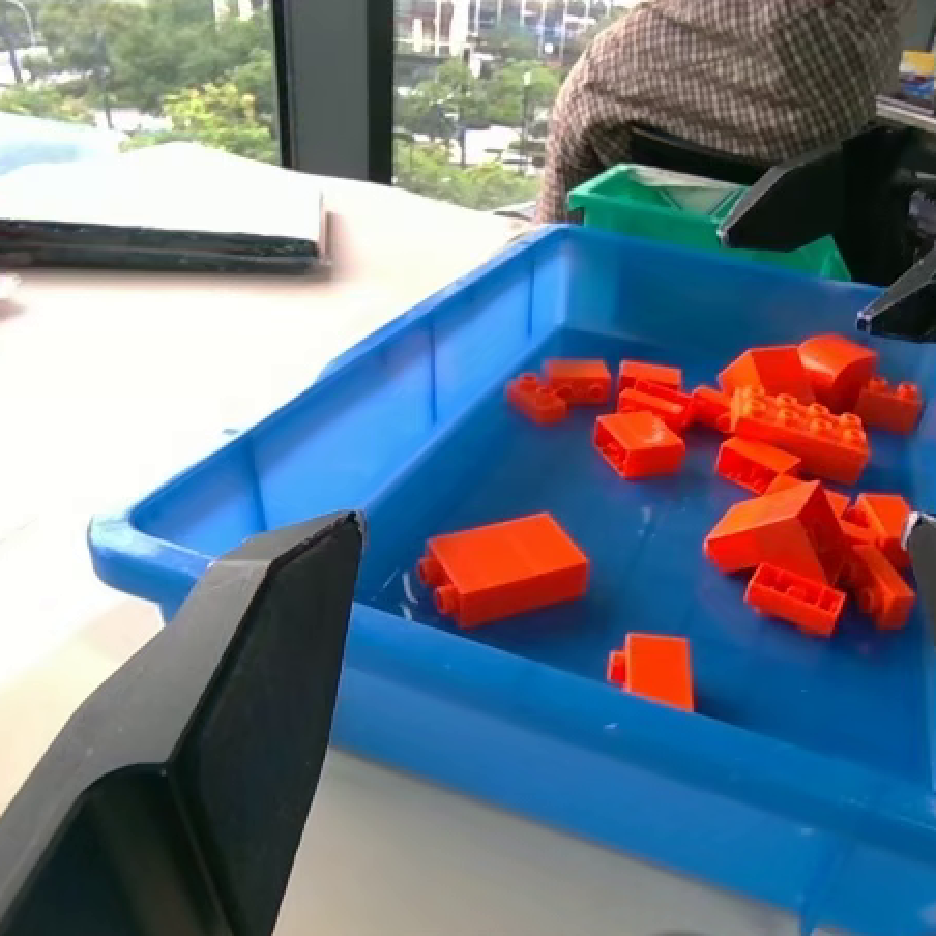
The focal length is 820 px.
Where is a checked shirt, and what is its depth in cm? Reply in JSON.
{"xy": [736, 73], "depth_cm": 80.8}
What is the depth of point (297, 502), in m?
0.24
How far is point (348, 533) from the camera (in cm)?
9.8
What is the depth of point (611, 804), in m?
0.18
